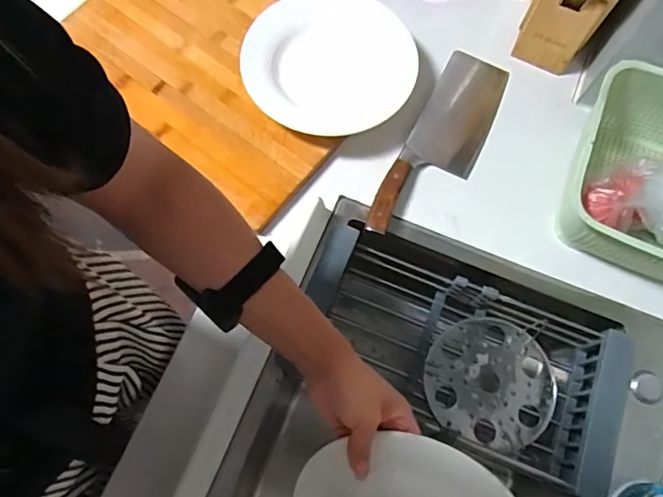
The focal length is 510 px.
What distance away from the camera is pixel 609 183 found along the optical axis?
0.563 m

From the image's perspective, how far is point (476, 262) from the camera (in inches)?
25.05

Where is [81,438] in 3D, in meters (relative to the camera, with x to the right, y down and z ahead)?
(-0.205, 0.155, 0.417)

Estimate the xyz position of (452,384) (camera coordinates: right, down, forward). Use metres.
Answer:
(0.154, 0.173, 0.653)

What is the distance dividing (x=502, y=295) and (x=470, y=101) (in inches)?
10.70

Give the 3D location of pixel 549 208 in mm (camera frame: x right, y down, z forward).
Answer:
(306, -56, 721)

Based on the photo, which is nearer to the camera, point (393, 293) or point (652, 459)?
point (652, 459)

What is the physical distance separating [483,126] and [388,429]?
16.88 inches

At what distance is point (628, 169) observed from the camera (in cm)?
57.1

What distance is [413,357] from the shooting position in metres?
0.666

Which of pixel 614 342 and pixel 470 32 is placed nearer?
pixel 614 342

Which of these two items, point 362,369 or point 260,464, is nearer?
point 362,369

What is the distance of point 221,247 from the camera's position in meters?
0.387

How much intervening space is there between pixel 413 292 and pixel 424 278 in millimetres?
27

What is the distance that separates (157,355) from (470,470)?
34.9 centimetres

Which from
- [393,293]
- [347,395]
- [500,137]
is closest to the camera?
[347,395]

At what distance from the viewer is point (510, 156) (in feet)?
2.547

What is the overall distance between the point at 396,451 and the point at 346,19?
55.6 centimetres

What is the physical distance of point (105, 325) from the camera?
1.497 feet

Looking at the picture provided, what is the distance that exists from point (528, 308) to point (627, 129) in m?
0.269

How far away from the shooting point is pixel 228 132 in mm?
660

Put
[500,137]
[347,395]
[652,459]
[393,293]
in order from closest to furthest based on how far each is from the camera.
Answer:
[347,395], [652,459], [393,293], [500,137]

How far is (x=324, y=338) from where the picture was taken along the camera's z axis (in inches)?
16.62
